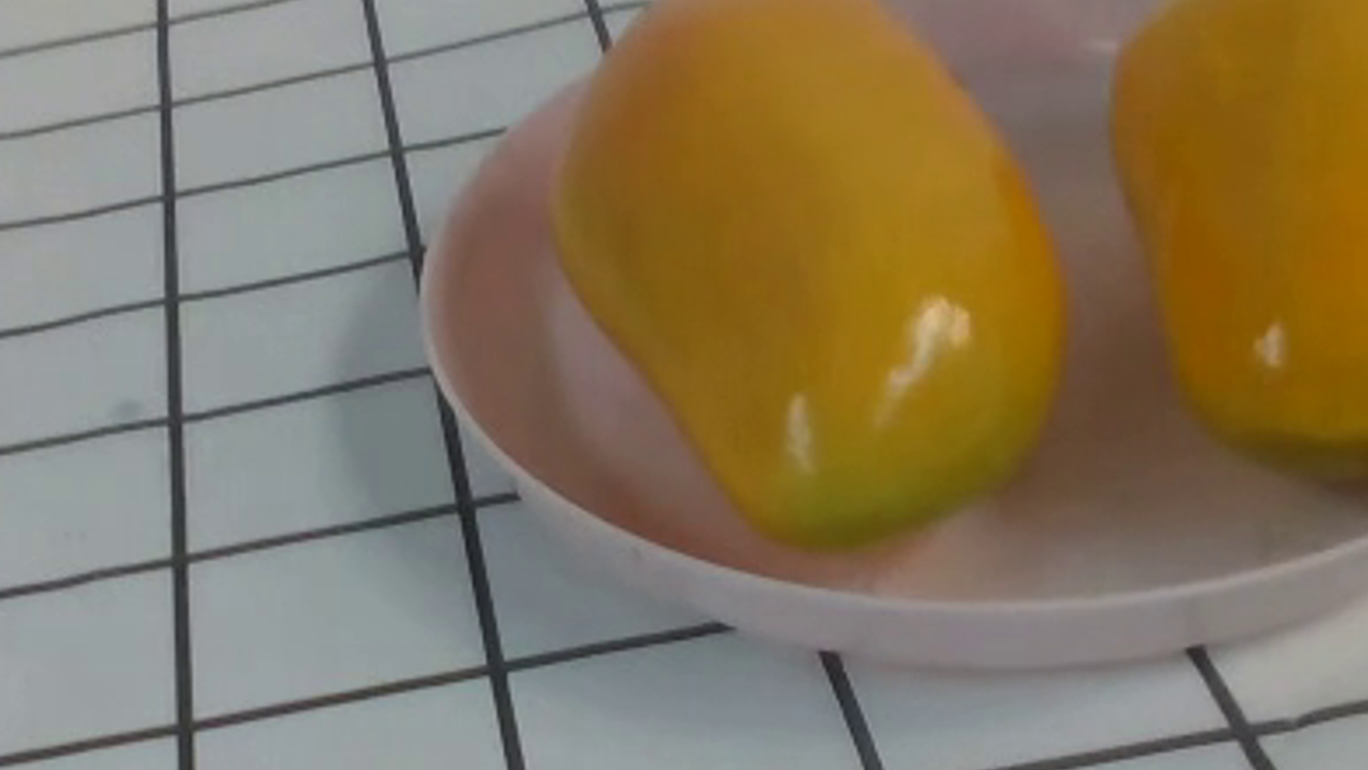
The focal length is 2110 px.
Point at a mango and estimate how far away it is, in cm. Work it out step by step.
Location: (799, 229)
Edges: (644, 380), (988, 122)
Size in the image = sqrt((988 - 644)**2 + (380 - 122)**2) = 430 px
Physical size ~ 6.1 cm
Depth = focal length * physical size / size in the image = 2110 * 6.1 / 430 = 29.9 cm
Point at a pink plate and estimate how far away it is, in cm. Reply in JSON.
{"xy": [1142, 544], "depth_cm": 30.5}
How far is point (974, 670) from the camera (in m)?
0.297
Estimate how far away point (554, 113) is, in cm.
38.9
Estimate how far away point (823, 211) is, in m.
0.297
